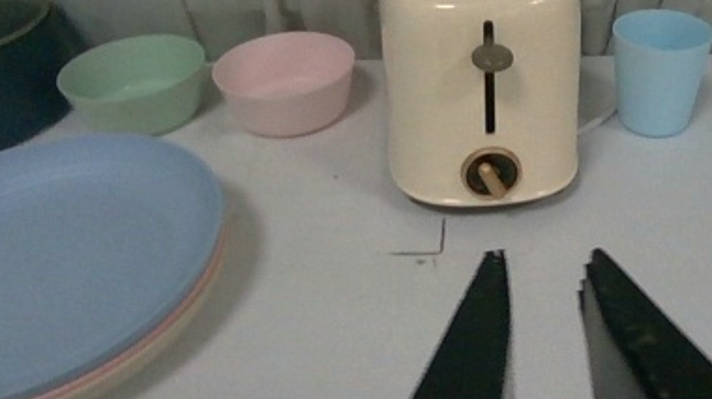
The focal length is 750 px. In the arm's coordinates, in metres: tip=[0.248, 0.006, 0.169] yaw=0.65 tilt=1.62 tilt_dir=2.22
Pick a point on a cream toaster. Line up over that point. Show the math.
Cream toaster: pixel (478, 42)
Spot straight below the gripper: (510, 266)
Offset right in the picture ≈ 0.004 m
Offset up in the picture ≈ 0.331 m
Picture right, in the arm's axes = (cos(yaw), sin(yaw)) = (cos(0.65), sin(0.65)) = (0.796, 0.605)
Picture up, in the arm's axes = (-sin(yaw), cos(yaw)) = (-0.605, 0.796)
Move = offset right × picture right + offset up × picture up = 0.004 × (0.796, 0.605) + 0.331 × (-0.605, 0.796) = (-0.197, 0.266) m
Target = tip + move = (0.248, 0.006) + (-0.197, 0.266) = (0.051, 0.272) m
Distance to move = √((-0.197)² + 0.266²) = 0.331 m
Lined up before moving (within 0.02 m)? 0.331 ≥ 0.02, so no
